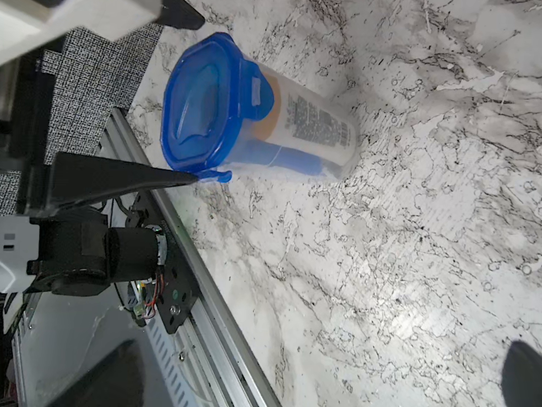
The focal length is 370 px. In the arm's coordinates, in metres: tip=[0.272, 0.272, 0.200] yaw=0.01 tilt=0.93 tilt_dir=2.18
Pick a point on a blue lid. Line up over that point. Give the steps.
Blue lid: at (219, 90)
Where the gripper would land: (502, 304)
Offset right in the picture ≈ -0.113 m
Offset up in the picture ≈ 0.117 m
Picture right, in the arm's axes = (cos(yaw), sin(yaw)) = (cos(0.01), sin(0.01)) = (1.000, 0.010)
Picture up, in the arm's axes = (-sin(yaw), cos(yaw)) = (-0.010, 1.000)
Move = offset right * picture right + offset up * picture up = -0.113 * (1.000, 0.010) + 0.117 * (-0.010, 1.000) = (-0.114, 0.116) m
Target = tip + move = (0.272, 0.272) + (-0.114, 0.116) = (0.158, 0.388) m
Length of the move = sqrt((-0.114)^2 + 0.116^2) = 0.163 m
Already lined up (within 0.02 m)? 0.163 >= 0.02, so no
